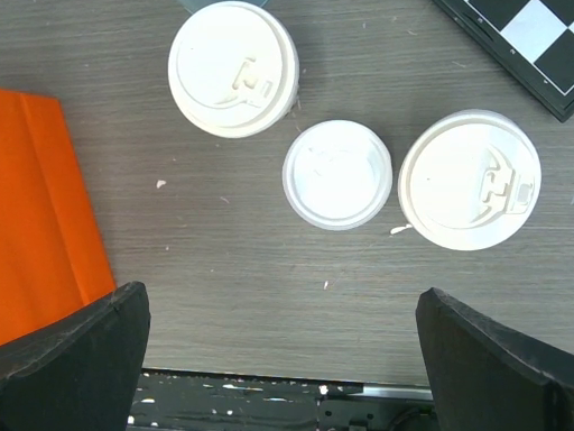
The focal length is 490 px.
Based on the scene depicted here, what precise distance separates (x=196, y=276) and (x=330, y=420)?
7.58 inches

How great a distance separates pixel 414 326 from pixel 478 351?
0.367 m

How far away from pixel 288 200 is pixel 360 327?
0.138m

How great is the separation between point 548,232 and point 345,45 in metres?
0.240

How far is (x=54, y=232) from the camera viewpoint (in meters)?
0.422

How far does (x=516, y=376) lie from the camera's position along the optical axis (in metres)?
0.082

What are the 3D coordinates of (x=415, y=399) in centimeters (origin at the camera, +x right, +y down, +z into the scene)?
(12.4, 17.6, 45.8)

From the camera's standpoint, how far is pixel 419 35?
41.3 centimetres

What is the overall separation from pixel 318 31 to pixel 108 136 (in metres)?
0.222

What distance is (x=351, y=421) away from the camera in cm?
46.4

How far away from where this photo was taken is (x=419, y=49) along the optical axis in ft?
1.362

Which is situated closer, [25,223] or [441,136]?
[441,136]

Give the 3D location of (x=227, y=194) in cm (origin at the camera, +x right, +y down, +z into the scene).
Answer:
(-5.6, -1.9, 46.1)

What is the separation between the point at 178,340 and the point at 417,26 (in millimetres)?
370

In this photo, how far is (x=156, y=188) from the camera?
47.2cm

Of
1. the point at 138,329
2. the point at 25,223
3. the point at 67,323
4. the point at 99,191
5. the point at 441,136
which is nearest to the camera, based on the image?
the point at 67,323

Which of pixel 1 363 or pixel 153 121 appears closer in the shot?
pixel 1 363

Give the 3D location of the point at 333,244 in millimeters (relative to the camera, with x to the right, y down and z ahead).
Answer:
(43, 27, 451)

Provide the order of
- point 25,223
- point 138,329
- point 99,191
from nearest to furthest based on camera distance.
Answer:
1. point 138,329
2. point 25,223
3. point 99,191

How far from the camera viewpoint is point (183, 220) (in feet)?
1.549

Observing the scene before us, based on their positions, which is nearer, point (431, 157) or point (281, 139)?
point (431, 157)

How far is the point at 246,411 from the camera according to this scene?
19.20 inches

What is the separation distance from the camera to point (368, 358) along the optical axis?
0.460 meters
